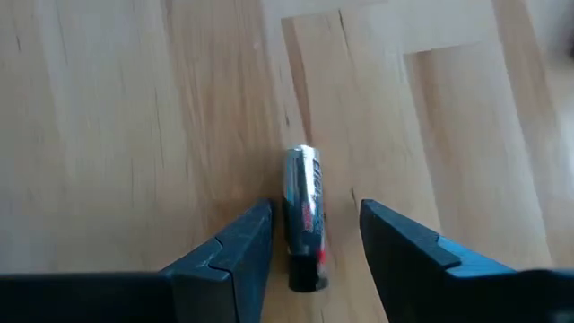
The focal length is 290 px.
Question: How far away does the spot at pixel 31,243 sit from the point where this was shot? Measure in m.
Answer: Maybe 0.103 metres.

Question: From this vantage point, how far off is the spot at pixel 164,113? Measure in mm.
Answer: I'd say 110 millimetres.

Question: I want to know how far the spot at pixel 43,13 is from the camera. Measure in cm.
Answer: 10.7 centimetres or so.

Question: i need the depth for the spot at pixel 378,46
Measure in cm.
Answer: I'd say 11.9 centimetres.

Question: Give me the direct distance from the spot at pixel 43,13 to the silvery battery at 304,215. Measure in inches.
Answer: Roughly 4.8 inches.

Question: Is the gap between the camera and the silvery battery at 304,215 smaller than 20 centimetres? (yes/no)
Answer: Yes

